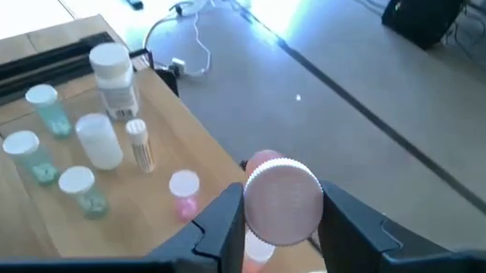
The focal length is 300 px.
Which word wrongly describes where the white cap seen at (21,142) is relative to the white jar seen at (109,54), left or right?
right

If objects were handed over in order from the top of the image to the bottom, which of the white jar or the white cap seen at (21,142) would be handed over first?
the white jar

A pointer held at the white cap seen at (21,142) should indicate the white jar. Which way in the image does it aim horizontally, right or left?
right

